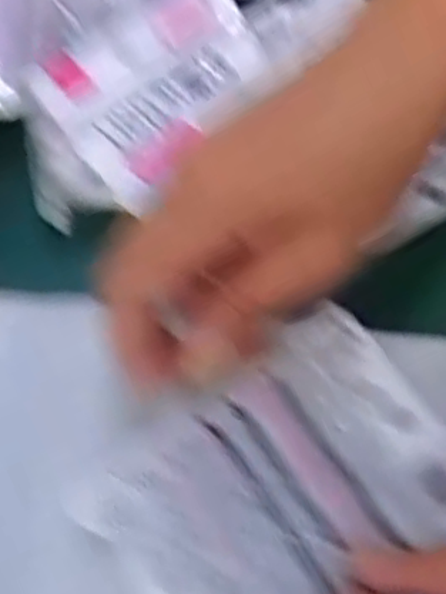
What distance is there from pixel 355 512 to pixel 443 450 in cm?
4.3

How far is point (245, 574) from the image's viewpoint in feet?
0.91

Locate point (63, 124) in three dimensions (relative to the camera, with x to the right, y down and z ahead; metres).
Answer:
(-0.067, -0.071, 0.353)

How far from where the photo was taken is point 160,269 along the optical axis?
267mm

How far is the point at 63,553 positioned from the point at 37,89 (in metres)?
0.19

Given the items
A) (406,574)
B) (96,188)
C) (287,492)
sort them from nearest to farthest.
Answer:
1. (406,574)
2. (287,492)
3. (96,188)

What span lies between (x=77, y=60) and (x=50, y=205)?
0.06 metres

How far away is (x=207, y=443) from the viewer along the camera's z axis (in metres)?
0.29

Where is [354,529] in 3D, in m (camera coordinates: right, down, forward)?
(0.048, 0.085, 0.294)

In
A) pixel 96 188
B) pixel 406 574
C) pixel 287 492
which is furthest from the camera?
pixel 96 188

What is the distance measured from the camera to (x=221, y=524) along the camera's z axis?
282 mm

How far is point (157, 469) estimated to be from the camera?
0.28m

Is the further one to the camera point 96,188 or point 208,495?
point 96,188

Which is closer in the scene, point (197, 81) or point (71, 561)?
point (71, 561)

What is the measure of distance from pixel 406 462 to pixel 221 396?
0.246 ft

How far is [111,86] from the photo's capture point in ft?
1.19

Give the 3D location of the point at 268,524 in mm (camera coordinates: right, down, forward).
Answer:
(17, 81, 286)

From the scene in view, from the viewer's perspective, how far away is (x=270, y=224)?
0.26m

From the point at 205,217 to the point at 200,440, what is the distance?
8.2 centimetres

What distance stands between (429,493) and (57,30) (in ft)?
0.81

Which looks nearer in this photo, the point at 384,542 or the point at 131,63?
the point at 384,542

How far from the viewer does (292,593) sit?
0.914 ft

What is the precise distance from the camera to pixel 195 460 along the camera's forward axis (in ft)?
0.95
